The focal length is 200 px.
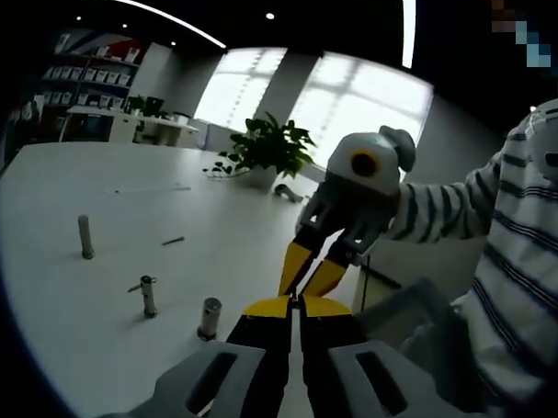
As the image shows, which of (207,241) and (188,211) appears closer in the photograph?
(207,241)

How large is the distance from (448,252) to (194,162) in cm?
289.4

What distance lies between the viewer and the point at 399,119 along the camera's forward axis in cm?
200.7

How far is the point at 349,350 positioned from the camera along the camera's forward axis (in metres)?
0.052

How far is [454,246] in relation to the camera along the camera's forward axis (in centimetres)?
173.5

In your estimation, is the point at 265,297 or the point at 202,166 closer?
the point at 265,297

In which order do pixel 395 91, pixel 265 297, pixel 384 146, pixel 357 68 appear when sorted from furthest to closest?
pixel 357 68
pixel 395 91
pixel 265 297
pixel 384 146

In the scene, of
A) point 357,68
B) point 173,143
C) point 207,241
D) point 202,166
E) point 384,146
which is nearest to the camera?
point 384,146

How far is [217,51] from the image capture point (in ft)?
11.227

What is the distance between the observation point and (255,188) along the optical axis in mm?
902

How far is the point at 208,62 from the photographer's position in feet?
11.722

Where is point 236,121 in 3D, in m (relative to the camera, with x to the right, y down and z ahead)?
(-0.790, -1.589, 3.252)

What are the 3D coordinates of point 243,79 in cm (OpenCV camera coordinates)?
(-73.9, -250.8, 313.4)

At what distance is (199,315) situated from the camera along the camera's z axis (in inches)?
8.61

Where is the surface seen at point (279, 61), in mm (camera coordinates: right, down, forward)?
(-53, -2649, 2754)

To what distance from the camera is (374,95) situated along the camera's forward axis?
2.108 m

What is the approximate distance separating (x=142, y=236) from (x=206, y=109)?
4.183 metres

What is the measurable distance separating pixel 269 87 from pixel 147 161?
9.102ft

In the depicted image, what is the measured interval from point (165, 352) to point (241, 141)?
0.849 meters

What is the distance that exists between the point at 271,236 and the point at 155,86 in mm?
5650

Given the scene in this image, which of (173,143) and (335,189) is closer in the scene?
(335,189)

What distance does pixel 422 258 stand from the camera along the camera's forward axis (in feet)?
6.504

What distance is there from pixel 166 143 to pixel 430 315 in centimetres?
383.6
